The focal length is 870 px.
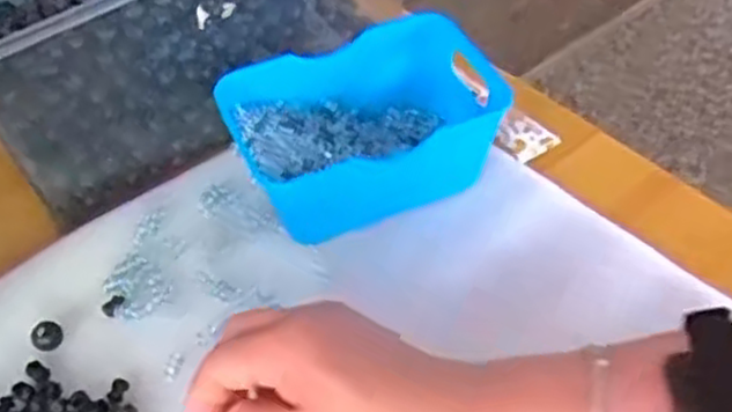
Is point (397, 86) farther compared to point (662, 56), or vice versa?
point (662, 56)

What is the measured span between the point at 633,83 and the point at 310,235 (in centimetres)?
100.2

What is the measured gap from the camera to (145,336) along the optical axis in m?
0.462

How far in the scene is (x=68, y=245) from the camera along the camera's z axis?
510mm

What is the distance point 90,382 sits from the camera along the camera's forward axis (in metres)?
0.444

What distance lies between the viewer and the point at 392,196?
49.2 cm

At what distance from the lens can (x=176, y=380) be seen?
0.441 m

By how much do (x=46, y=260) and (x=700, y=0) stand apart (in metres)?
1.340

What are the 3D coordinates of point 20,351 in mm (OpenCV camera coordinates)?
(-182, 77, 459)

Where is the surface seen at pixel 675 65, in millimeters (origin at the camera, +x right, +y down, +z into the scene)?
(506, -229, 1408)

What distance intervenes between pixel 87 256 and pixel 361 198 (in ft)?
0.534

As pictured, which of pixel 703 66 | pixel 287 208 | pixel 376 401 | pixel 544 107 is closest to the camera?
pixel 376 401

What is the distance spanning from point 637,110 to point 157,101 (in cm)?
96.6

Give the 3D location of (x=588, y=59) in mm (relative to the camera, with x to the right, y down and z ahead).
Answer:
(358, -236, 1395)

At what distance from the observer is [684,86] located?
1368 millimetres

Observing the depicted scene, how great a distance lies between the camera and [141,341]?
45.9 cm

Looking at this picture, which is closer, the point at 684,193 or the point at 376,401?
the point at 376,401

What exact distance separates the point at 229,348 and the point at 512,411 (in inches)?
4.78

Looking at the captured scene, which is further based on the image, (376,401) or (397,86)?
(397,86)

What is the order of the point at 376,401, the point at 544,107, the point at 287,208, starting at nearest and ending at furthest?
the point at 376,401 → the point at 287,208 → the point at 544,107

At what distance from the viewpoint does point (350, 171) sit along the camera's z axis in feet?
1.525

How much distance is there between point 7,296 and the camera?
0.486 meters

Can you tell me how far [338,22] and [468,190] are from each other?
19.3 centimetres
